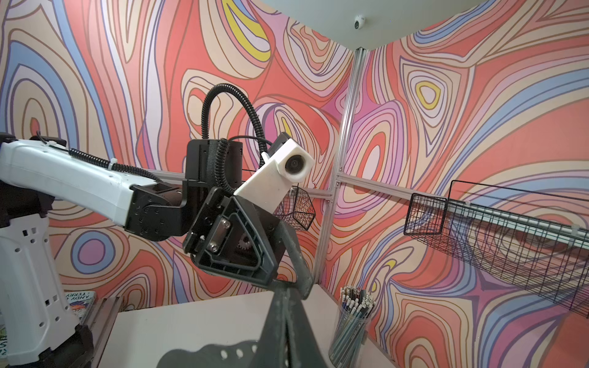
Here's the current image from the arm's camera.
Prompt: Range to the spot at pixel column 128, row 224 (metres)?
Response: about 0.270 metres

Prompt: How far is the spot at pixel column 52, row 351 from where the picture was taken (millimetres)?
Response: about 312 millimetres

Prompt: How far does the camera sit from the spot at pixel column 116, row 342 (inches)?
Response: about 19.6 inches

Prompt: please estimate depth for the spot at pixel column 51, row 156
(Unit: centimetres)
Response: about 27.0 centimetres

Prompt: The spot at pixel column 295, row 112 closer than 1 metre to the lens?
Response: yep

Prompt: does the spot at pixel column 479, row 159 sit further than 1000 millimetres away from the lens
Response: nope

